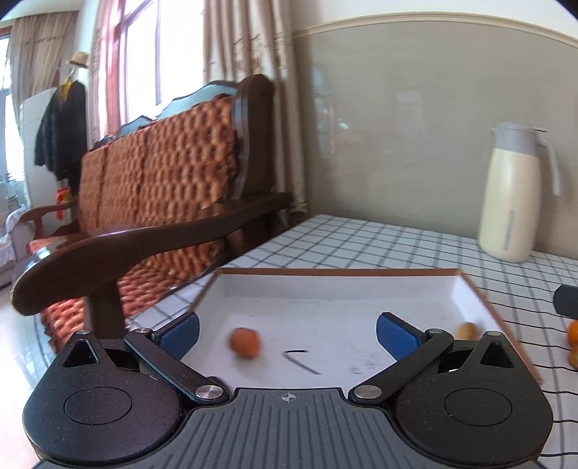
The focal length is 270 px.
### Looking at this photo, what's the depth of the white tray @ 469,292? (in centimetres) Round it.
About 28 cm.

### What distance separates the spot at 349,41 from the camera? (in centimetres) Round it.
About 55 cm from the camera.

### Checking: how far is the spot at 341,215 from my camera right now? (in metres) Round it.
About 0.75 m from the camera.

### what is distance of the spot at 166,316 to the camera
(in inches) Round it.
Close to 13 in.

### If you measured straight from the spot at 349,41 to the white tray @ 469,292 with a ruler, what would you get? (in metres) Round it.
Just about 0.67 m.

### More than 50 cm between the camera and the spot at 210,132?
Yep

